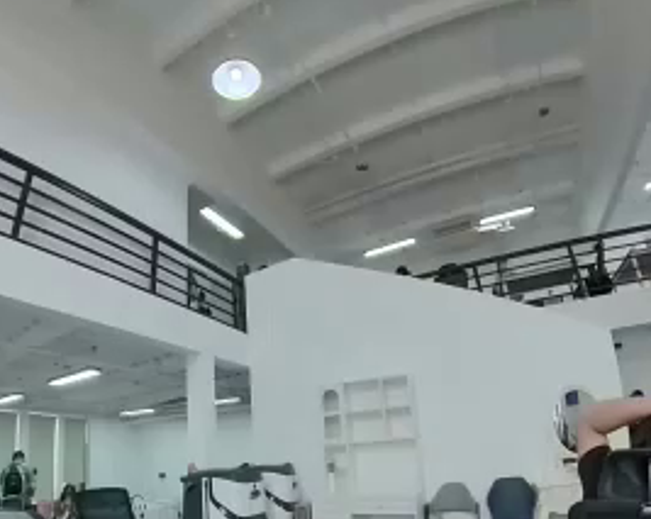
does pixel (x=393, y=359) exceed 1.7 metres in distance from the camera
yes
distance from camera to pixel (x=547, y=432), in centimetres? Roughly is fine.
It's roughly 290 centimetres from the lens.
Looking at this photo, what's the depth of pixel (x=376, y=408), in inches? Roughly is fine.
134 inches, roughly.
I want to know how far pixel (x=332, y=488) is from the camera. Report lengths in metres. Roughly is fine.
Roughly 3.08 metres from the viewpoint.
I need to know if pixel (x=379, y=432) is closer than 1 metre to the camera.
no
